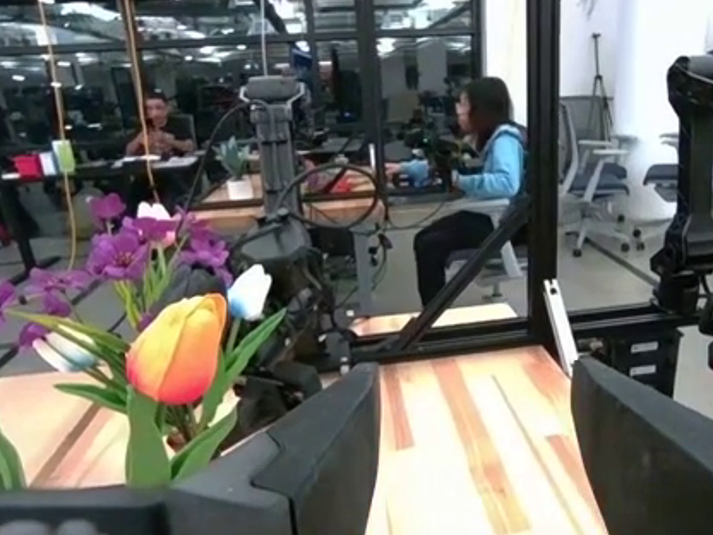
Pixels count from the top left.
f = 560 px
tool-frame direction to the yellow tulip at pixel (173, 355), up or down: down
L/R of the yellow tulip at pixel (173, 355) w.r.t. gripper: left
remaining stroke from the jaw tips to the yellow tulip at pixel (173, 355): 10 cm
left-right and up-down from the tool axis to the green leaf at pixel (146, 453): left: 13 cm; down: 9 cm
